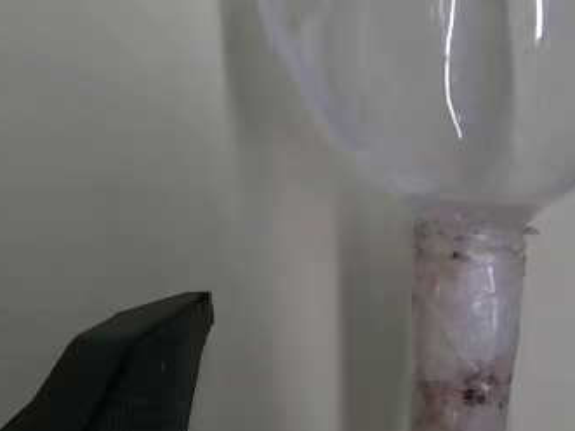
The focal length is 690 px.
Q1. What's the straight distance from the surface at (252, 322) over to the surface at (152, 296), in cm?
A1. 1.8 centimetres

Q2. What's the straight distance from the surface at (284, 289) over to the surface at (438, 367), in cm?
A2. 3.4 centimetres

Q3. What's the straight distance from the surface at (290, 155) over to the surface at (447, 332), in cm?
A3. 4.3 centimetres

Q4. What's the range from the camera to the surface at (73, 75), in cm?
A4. 10.4 centimetres

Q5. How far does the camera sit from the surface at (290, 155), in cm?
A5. 12.0 centimetres

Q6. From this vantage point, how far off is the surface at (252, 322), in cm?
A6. 11.7 centimetres

